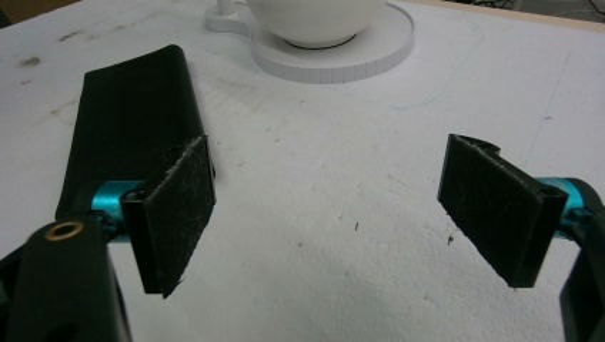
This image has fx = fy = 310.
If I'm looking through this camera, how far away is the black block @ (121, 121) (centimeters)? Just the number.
23.4
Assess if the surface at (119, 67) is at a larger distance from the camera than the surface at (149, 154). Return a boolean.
true
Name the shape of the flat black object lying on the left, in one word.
Rectangular
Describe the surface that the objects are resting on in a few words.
A white, slightly marked tabletop
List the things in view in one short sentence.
There is a flat black object, a white bowl or cup on a round white base, and the gripper's two black fingers.
